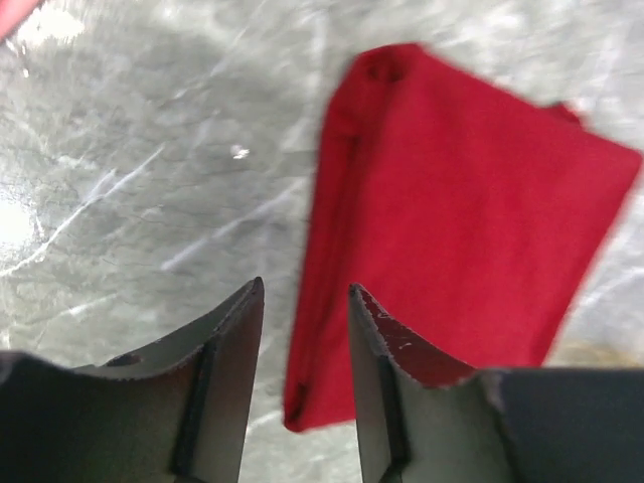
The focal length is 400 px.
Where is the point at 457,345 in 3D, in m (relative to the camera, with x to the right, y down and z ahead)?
(0.098, 0.072, 0.280)

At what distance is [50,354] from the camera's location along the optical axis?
0.18 meters

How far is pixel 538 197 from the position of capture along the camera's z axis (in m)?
0.27

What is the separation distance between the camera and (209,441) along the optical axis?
3.14 inches

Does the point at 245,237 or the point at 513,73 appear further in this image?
the point at 513,73

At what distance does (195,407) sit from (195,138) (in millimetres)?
132

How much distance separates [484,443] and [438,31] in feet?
0.74

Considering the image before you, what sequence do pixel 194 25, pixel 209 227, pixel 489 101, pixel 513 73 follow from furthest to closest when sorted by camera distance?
pixel 513 73, pixel 489 101, pixel 209 227, pixel 194 25

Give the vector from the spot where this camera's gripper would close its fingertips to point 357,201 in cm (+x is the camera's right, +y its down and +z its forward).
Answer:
(2.5, -4.0, 5.7)

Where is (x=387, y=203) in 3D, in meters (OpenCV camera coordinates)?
(0.036, -0.022, 0.211)

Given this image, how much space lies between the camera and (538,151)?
24.9cm

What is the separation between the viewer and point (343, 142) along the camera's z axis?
0.654 feet

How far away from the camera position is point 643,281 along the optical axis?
0.46 metres

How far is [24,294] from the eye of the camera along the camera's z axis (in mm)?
165

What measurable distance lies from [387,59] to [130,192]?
135mm

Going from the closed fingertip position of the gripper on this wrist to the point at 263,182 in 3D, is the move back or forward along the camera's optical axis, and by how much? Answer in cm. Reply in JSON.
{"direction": "forward", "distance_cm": 4.7}

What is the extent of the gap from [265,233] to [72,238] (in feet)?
0.28

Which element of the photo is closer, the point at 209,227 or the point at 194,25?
the point at 194,25

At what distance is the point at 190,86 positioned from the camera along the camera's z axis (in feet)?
0.54

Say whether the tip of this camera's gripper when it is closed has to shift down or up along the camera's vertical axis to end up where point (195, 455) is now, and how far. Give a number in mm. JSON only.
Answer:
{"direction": "down", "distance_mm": 21}

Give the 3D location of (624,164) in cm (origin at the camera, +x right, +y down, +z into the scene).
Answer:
(22.7, -5.9, 29.1)

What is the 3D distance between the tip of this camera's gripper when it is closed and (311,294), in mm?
78

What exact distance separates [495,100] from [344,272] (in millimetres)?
128

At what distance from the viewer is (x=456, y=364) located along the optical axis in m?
0.08

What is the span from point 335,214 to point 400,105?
6.4cm

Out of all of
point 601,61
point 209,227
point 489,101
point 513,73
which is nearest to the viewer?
point 209,227

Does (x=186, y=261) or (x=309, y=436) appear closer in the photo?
(x=186, y=261)
